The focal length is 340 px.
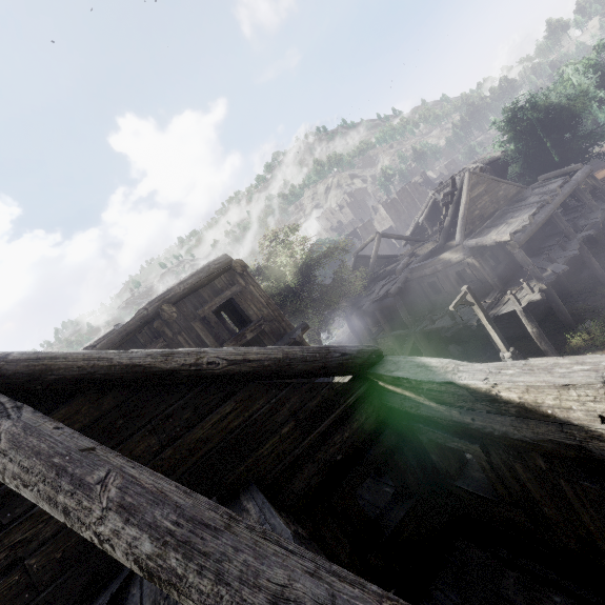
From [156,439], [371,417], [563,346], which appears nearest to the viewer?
[156,439]

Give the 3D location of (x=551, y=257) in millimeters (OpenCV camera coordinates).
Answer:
(12392, -2252, 16455)

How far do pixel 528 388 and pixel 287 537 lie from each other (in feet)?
7.80

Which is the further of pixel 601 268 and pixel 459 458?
pixel 601 268

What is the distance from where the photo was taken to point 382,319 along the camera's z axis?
907 inches

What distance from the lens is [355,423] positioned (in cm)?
489

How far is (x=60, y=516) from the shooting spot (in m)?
2.02

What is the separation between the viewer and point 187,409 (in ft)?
13.4

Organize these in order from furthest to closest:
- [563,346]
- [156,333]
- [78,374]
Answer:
[563,346] > [156,333] > [78,374]

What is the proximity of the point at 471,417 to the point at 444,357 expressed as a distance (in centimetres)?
1869

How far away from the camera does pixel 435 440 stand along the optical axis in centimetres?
471

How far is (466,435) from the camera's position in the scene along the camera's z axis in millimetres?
4135

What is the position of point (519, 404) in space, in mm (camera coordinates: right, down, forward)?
(1940, 914, 3006)

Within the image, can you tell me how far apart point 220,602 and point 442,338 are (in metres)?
23.0

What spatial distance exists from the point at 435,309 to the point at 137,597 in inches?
833

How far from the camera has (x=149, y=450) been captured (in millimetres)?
3882

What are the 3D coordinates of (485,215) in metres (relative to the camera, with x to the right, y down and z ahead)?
(10.82, -5.17, 19.58)

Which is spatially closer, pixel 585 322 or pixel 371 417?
pixel 371 417

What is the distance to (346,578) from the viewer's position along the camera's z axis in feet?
5.50

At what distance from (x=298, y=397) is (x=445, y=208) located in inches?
791

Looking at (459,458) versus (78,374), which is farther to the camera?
(459,458)

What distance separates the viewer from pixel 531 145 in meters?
28.0

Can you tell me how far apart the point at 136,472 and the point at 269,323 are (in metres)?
7.59
